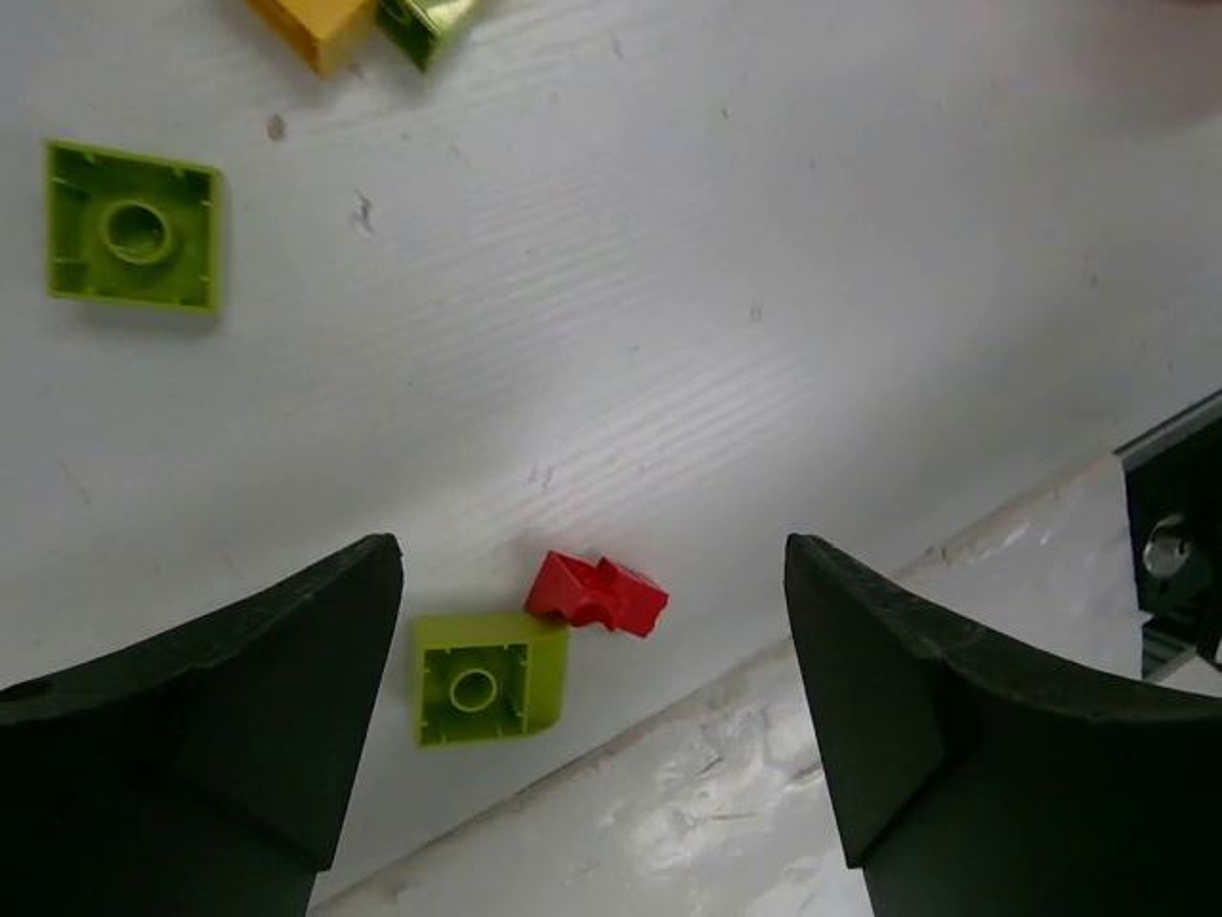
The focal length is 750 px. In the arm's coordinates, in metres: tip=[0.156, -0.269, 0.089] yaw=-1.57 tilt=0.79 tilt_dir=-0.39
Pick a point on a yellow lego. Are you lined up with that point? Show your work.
Yellow lego: pixel (325, 29)
Going straight down, the gripper lands at: (504, 482)
Offset right in the image ~ -0.043 m
Offset up in the image ~ 0.106 m
Image right, in the arm's axes = (cos(yaw), sin(yaw)) = (cos(-1.57), sin(-1.57)) = (0.001, -1.000)
Image up, in the arm's axes = (-sin(yaw), cos(yaw)) = (1.000, 0.001)
Move = offset right * image right + offset up * image up = -0.043 * (0.001, -1.000) + 0.106 * (1.000, 0.001) = (0.106, 0.043) m
New position = tip + move = (0.156, -0.269) + (0.106, 0.043) = (0.262, -0.226) m
Length of the move = sqrt(0.106**2 + 0.043**2) = 0.114 m
Lined up (within 0.02 m)? 0.114 >= 0.02, so no
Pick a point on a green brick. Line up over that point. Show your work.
Green brick: pixel (134, 220)
Going straight down, the gripper lands at: (504, 482)
Offset right in the image ~ -0.084 m
Offset up in the image ~ 0.068 m
Image right, in the arm's axes = (cos(yaw), sin(yaw)) = (cos(-1.57), sin(-1.57)) = (0.001, -1.000)
Image up, in the arm's axes = (-sin(yaw), cos(yaw)) = (1.000, 0.001)
Move = offset right * image right + offset up * image up = -0.084 * (0.001, -1.000) + 0.068 * (1.000, 0.001) = (0.068, 0.084) m
New position = tip + move = (0.156, -0.269) + (0.068, 0.084) = (0.224, -0.185) m
Length of the move = sqrt(0.068**2 + 0.084**2) = 0.108 m
Lined up to begin with (within 0.02 m)? 0.108 >= 0.02, so no
